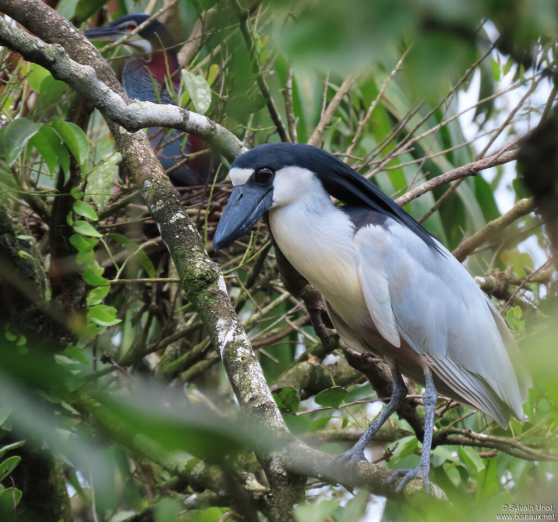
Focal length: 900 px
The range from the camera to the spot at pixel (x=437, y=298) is 894 mm.
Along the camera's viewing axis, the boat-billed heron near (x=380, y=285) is 868 mm out.
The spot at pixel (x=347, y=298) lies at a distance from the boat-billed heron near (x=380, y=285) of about 41 mm.
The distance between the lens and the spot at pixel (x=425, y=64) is 427 mm.
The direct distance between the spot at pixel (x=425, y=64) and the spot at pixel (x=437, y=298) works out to 493 mm.
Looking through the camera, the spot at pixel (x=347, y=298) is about 892 mm away.
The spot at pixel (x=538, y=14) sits 418 mm from the camera.
